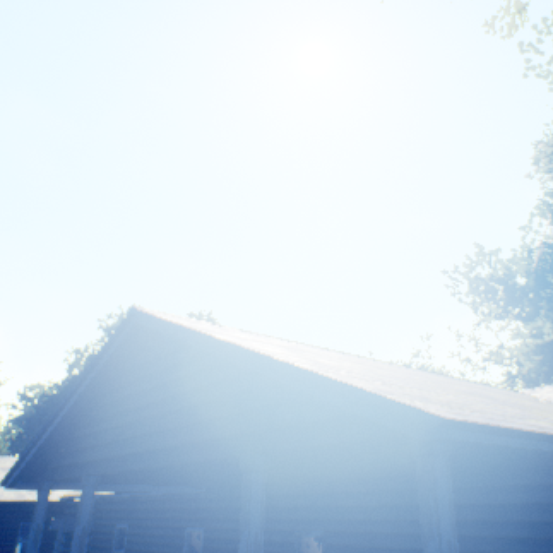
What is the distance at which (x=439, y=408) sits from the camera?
13.5ft

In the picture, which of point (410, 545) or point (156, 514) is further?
point (156, 514)

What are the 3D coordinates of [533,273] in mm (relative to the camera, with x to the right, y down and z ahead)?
(13378, -242, 27531)

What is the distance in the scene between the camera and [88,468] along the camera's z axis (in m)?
10.2

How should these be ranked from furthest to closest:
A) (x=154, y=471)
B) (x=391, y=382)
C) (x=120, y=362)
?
(x=120, y=362) > (x=154, y=471) > (x=391, y=382)

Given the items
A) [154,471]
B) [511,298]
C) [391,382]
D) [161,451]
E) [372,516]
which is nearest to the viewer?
[391,382]

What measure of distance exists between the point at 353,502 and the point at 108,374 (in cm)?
562

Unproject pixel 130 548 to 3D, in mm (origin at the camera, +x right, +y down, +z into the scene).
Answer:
(-4596, 8681, 19078)

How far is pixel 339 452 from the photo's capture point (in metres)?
6.09

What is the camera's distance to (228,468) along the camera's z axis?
834 cm

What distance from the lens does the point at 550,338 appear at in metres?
29.1

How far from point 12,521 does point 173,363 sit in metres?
24.5

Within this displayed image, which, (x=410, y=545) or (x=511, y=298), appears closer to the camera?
(x=410, y=545)

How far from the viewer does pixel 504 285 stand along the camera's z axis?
2768cm

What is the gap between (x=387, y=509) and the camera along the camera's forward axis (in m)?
10.8

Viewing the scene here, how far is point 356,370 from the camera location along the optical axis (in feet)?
20.9

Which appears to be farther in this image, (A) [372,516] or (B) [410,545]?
(A) [372,516]

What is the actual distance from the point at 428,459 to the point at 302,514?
30.4 ft

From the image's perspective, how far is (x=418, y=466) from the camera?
175 inches

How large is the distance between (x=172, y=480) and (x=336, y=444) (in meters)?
7.18

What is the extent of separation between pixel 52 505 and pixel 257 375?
1060 inches

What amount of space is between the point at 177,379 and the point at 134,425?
1392mm

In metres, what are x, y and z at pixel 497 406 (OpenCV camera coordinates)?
(2.46, 1.42, 6.05)
